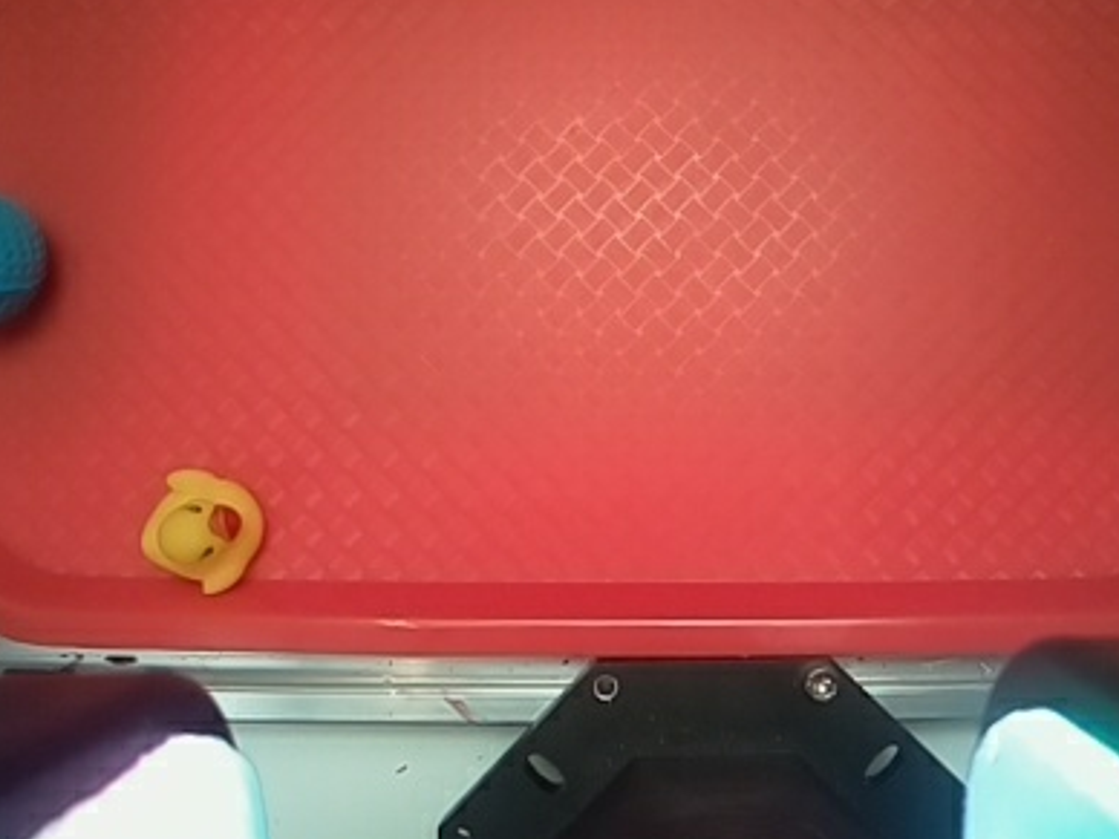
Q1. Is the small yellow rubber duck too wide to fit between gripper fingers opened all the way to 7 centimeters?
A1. No

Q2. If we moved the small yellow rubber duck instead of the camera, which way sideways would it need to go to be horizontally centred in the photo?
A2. Right

